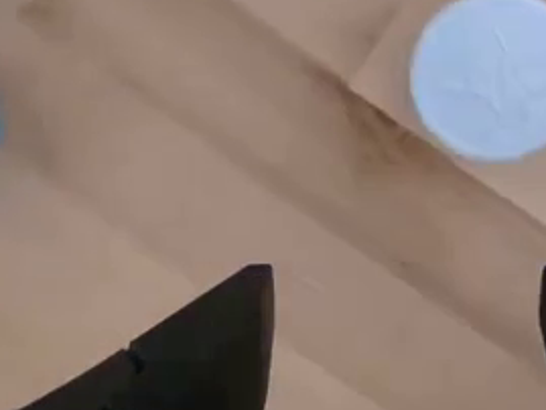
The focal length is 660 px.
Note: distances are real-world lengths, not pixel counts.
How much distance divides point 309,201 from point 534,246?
0.08 metres

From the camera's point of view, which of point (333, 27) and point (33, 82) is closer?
point (333, 27)

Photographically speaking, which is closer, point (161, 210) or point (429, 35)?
point (429, 35)

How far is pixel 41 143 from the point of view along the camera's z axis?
0.25m

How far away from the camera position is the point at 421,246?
22.8cm

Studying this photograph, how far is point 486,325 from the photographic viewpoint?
9.03 inches

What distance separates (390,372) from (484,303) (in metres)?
0.04

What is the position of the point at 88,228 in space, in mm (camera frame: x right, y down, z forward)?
(-67, 8, 254)

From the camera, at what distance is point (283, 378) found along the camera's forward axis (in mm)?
250

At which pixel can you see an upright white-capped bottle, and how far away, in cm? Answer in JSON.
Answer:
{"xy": [500, 74], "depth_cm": 13.9}

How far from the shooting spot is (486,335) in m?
0.23

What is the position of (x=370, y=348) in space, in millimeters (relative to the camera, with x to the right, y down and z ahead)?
(36, 52, 240)

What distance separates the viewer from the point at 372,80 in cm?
21.9

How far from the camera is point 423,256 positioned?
0.23m

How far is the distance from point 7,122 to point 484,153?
179 millimetres

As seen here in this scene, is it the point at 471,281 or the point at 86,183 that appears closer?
the point at 471,281

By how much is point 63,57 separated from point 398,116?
0.390 feet

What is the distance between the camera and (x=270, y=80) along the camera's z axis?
226 millimetres
